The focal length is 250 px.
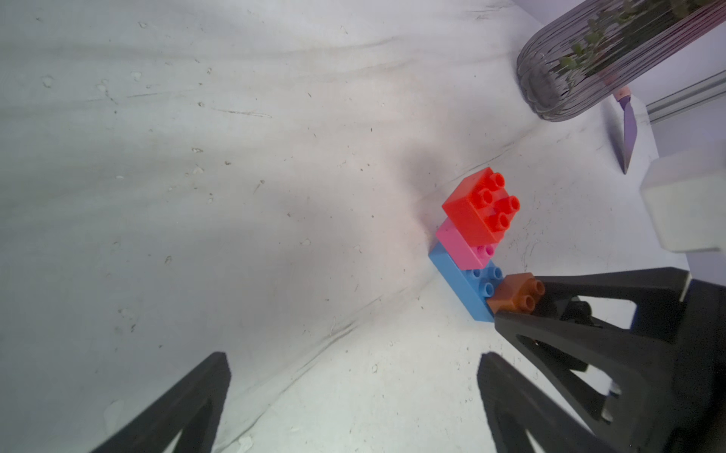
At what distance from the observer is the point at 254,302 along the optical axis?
0.136 meters

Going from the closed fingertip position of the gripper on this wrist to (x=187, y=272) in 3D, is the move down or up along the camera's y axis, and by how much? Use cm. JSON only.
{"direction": "up", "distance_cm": 2.8}

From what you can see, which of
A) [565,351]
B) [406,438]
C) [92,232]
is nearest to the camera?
[92,232]

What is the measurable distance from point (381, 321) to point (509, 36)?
36.9cm

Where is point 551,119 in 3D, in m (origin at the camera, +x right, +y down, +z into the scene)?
(0.238, -0.120, 0.312)

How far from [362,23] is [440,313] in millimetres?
227

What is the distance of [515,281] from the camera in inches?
7.07

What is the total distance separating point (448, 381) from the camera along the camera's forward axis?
178 millimetres

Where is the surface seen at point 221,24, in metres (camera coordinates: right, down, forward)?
(-0.084, -0.116, 0.158)

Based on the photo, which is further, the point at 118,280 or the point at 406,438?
the point at 406,438

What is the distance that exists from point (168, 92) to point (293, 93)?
0.230 feet

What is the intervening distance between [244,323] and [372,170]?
0.401 ft

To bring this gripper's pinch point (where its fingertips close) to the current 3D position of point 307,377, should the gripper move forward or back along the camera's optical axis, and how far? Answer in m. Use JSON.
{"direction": "forward", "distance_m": 0.044}

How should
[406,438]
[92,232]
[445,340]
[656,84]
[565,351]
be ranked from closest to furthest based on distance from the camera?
[92,232], [565,351], [406,438], [445,340], [656,84]

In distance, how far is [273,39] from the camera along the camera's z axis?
172 millimetres

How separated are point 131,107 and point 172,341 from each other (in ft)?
0.365

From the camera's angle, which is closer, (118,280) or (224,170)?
(118,280)

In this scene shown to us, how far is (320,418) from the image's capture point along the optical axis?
0.452 ft

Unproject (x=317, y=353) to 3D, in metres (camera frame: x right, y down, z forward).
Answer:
(-0.022, 0.069, 0.144)

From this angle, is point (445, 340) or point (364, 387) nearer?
point (364, 387)

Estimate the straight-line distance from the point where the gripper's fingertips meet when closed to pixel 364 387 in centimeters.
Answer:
7.0

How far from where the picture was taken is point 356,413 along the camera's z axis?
0.146 metres

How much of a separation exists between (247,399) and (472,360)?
0.513 ft

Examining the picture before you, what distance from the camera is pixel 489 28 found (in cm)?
30.4

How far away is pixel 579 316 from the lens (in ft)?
0.558

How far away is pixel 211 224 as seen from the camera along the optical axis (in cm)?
13.4

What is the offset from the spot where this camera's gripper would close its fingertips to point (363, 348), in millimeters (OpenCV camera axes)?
(4, 22, 61)
